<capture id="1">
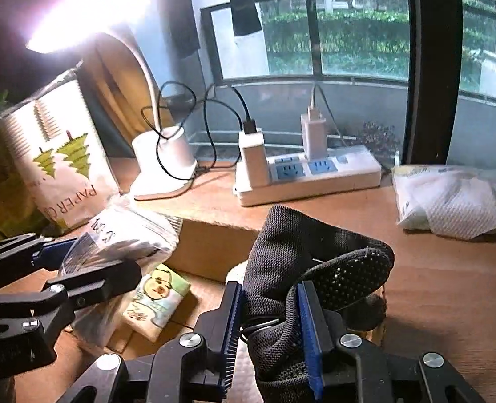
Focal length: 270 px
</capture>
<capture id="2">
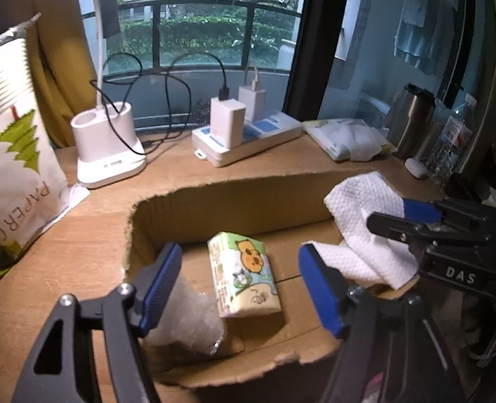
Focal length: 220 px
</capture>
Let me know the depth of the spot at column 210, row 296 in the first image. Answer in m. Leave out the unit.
0.243
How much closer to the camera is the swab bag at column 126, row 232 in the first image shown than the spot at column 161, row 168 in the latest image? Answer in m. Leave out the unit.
0.132
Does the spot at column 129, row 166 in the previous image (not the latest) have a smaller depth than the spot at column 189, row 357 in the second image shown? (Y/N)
N.
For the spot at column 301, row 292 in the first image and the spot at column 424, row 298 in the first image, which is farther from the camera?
spot at column 424, row 298 in the first image
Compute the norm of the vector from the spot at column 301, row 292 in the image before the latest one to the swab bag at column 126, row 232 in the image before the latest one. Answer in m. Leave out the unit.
0.098
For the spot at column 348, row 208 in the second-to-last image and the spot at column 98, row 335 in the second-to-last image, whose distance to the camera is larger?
spot at column 348, row 208 in the second-to-last image
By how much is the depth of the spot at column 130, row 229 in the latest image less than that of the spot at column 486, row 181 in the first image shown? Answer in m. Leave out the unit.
0.108
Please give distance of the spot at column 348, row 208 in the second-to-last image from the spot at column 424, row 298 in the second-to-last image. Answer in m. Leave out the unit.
0.145
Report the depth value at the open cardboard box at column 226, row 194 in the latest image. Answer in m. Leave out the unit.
0.174
